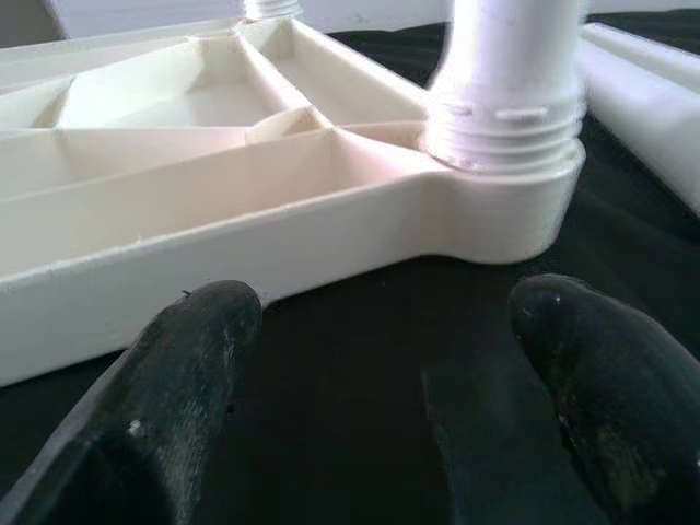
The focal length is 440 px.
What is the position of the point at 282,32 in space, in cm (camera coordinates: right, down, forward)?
(-5.7, -19.9, 38.8)

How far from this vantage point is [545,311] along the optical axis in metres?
0.08

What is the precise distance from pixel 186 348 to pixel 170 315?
15 mm

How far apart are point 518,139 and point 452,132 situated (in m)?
0.02

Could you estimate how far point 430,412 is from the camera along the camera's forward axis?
0.11 metres

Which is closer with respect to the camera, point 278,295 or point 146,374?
point 146,374

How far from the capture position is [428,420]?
0.370ft

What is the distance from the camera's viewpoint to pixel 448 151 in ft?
0.49

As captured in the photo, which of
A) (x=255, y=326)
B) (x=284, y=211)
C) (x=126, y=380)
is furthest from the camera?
(x=284, y=211)

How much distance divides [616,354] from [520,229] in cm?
8.7

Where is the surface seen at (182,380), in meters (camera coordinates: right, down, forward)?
(-0.024, 0.018, 0.064)

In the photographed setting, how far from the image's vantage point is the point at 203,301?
8.5cm

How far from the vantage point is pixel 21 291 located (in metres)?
0.12

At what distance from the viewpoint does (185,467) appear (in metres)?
0.07

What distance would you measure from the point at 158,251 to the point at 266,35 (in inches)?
12.81

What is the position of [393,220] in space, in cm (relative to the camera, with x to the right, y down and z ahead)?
(1.6, -1.2, 15.0)

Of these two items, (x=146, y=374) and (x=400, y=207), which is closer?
(x=146, y=374)

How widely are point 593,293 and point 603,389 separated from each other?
0.02 m

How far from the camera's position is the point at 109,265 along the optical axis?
0.12 m

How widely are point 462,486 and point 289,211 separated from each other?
0.09 meters

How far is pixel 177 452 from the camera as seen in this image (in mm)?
64

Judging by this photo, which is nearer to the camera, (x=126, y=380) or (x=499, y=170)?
(x=126, y=380)

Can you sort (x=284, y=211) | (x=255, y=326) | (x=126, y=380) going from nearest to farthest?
(x=126, y=380)
(x=255, y=326)
(x=284, y=211)
